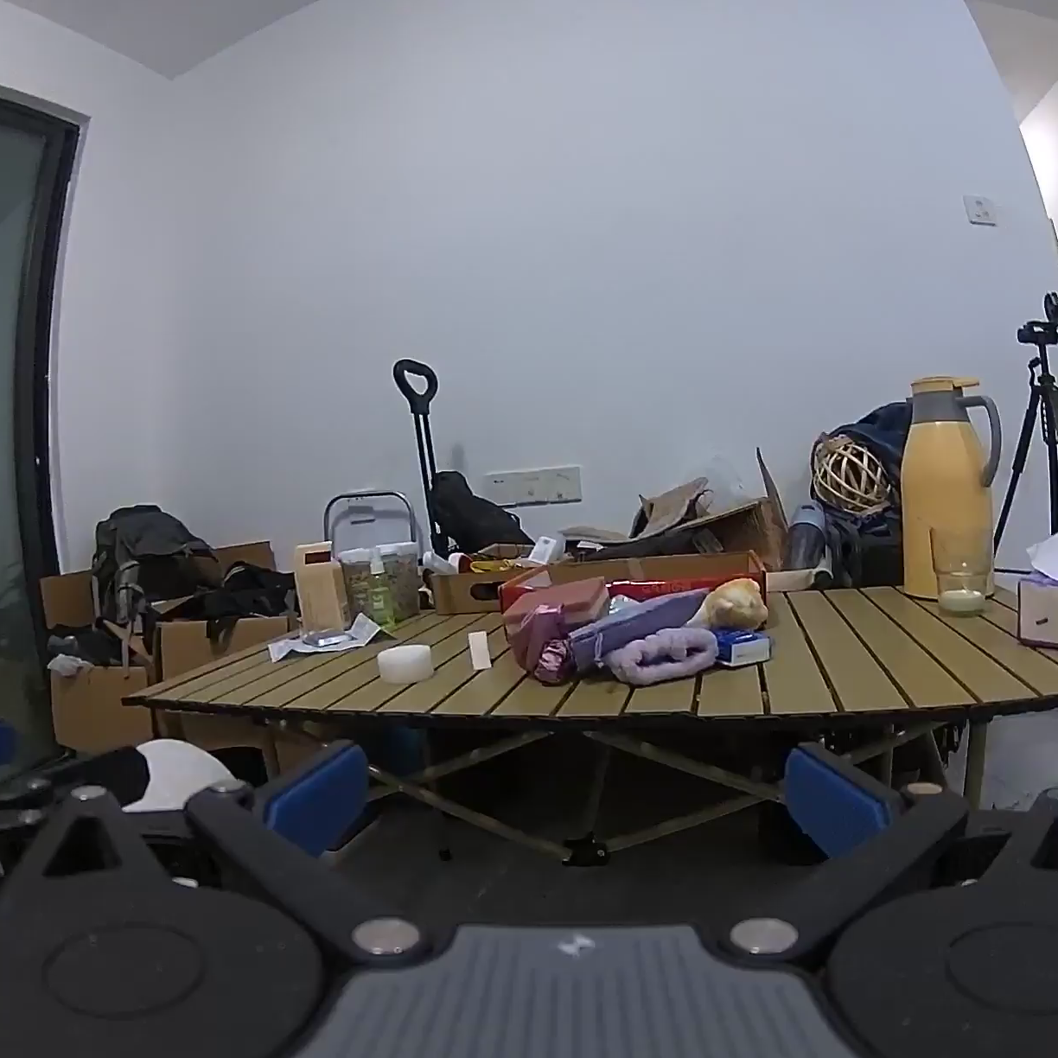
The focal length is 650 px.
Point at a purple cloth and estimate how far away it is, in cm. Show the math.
Location: (627, 626)
Edges: (572, 654), (708, 589)
Apparent size = sqrt((708 - 572)**2 + (654 - 589)**2) = 151 px
Physical size ~ 14.5 cm
Distance = focal length * physical size / apparent size = 650 * 14.5 / 151 = 62.4 cm
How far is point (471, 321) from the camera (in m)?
1.571
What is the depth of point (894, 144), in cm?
124.0
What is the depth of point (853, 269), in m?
1.343
